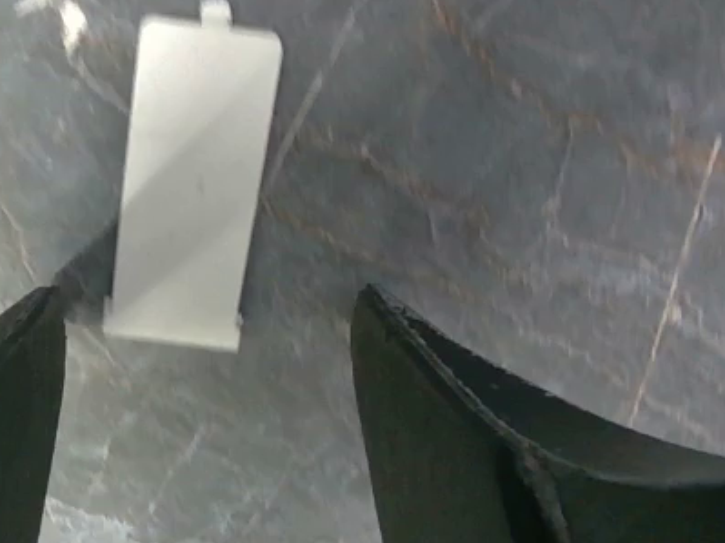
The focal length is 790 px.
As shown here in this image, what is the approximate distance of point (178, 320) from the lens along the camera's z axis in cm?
15.2

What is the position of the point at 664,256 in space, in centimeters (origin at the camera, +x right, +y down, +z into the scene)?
(5.6, -0.3, 16.2)

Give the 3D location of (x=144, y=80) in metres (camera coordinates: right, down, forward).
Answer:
(-0.037, -0.033, 0.129)

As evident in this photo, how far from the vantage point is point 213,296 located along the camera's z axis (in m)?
0.150

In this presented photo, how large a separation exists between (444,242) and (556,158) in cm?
2.5

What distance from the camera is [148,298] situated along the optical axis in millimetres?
148

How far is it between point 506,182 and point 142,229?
6.7 cm

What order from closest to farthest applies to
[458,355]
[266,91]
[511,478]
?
[511,478]
[458,355]
[266,91]

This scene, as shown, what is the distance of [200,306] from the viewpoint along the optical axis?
15.1 cm

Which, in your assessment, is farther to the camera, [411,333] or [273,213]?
[273,213]

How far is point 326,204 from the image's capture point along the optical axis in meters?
0.146

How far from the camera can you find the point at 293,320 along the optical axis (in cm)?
15.6

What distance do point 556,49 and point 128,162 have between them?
77 mm

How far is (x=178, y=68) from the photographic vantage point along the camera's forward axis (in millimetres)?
129

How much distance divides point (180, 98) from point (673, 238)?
0.096 meters

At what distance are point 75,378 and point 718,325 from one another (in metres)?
0.129

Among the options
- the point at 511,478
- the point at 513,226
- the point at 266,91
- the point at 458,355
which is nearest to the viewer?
the point at 511,478

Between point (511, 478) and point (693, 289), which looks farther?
point (693, 289)

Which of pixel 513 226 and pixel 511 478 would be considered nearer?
pixel 511 478

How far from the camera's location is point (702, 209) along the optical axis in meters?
0.159

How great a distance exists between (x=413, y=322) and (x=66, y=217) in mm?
65

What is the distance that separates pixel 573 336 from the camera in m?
0.168

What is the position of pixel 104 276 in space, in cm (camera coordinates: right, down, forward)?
(-4.9, 0.1, 14.5)
